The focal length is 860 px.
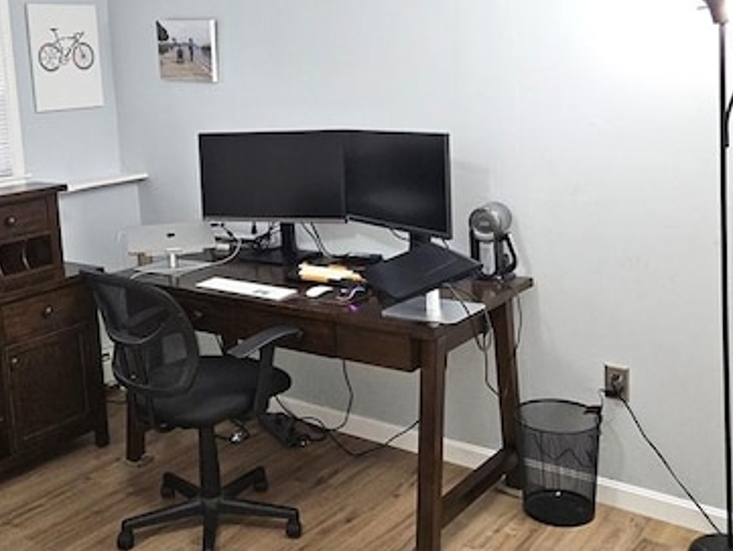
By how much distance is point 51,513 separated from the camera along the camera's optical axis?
3.16 meters

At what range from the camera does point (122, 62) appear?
412 cm

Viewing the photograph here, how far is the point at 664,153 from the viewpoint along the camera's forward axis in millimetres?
2805

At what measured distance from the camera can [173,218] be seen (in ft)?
13.7

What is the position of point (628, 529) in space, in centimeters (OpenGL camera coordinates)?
(85, -83, -304)

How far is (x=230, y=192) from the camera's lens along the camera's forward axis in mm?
3501

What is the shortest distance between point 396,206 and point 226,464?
1315mm

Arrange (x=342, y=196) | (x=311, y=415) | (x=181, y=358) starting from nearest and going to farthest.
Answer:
(x=181, y=358) < (x=342, y=196) < (x=311, y=415)

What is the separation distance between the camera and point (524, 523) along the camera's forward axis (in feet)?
10.1

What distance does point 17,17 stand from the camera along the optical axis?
370 centimetres

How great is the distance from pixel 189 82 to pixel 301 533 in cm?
207

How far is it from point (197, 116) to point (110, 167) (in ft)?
2.05

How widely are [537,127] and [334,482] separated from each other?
60.4 inches

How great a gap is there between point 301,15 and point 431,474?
1.88 meters

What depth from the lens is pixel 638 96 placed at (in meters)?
2.81

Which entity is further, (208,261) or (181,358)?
(208,261)

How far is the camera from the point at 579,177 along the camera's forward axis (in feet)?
9.76

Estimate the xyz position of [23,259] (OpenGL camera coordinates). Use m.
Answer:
(-1.44, 0.06, -3.47)

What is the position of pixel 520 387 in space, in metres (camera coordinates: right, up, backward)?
(0.56, -0.40, -3.28)

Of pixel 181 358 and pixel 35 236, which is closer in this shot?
pixel 181 358

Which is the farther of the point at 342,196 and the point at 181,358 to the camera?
the point at 342,196

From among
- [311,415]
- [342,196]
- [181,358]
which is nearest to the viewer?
[181,358]

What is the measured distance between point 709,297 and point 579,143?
63cm
